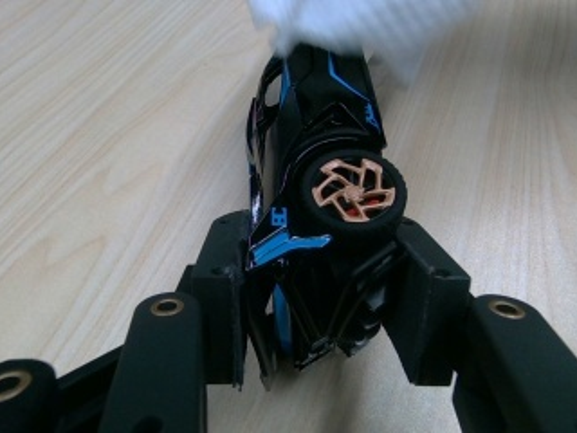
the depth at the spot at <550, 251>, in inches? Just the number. 5.6
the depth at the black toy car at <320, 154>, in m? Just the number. 0.076
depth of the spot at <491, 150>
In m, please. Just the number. 0.170
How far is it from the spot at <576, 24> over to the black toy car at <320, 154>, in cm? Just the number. 22.8
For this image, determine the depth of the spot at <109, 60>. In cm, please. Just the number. 22.2
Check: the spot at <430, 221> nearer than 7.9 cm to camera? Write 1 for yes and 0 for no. 0
